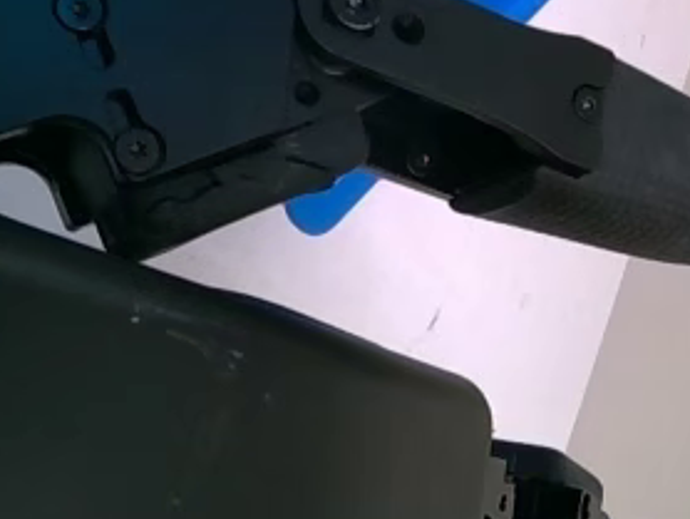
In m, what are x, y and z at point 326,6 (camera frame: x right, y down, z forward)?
(-0.002, -0.022, 0.082)

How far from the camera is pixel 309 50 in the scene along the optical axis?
3.30 inches

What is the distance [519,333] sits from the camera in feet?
1.42

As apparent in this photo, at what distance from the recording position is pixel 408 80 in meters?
0.09

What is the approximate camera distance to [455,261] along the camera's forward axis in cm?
37.7

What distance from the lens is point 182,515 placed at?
0.07 meters

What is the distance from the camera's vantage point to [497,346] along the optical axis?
41.7 centimetres

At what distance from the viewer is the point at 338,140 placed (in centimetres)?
8.7

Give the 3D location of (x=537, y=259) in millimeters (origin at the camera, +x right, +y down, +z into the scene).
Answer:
(86, 0, 436)

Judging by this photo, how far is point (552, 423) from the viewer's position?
0.48m

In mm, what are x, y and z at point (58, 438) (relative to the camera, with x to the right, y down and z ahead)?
(-18, 11, 64)

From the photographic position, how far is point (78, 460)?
0.06 meters
